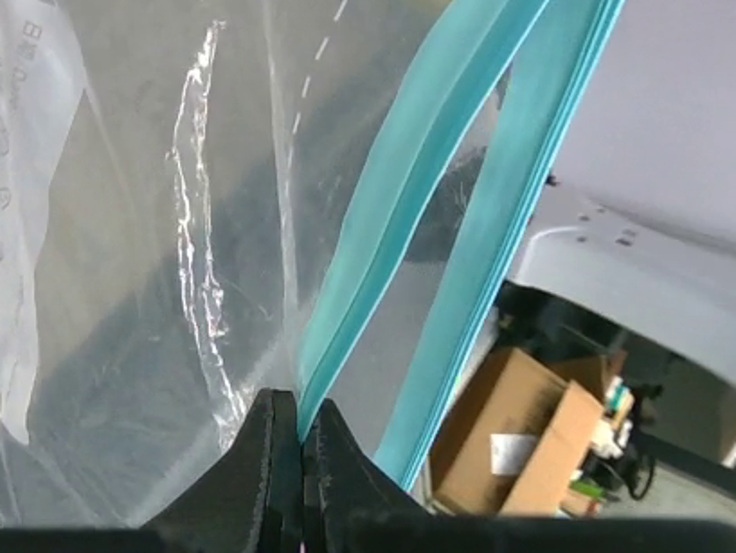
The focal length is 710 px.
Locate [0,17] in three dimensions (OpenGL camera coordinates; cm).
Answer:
(-15.0, 10.6, -28.0)

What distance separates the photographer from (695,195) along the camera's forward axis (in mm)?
759

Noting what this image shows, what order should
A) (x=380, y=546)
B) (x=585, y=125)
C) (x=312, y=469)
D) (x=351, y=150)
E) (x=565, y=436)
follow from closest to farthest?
(x=380, y=546) → (x=312, y=469) → (x=351, y=150) → (x=585, y=125) → (x=565, y=436)

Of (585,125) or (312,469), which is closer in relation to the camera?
(312,469)

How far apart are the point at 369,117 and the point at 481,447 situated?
92.9 centimetres

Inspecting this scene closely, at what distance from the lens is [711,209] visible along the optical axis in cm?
75.6

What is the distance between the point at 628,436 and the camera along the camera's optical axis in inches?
147.25

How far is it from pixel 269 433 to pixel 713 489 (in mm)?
4497

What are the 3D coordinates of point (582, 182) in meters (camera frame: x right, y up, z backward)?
(0.248, 0.108, -0.847)

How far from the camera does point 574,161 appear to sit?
0.836 meters

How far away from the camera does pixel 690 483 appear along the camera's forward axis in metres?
4.056

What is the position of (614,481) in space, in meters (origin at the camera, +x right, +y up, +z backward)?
(1.211, -1.013, -3.528)

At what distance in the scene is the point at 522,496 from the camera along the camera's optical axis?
1.339m

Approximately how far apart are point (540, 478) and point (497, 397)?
0.176 metres

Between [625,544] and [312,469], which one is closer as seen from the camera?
[625,544]

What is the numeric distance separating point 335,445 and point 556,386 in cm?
137.6

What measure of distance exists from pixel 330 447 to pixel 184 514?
0.029 metres

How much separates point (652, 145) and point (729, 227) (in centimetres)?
11.5

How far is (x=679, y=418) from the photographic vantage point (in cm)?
402.8

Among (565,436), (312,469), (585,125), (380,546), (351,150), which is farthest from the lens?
(565,436)

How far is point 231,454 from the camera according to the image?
10.1cm

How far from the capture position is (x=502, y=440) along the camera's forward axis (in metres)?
1.355

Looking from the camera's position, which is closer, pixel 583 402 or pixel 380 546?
pixel 380 546
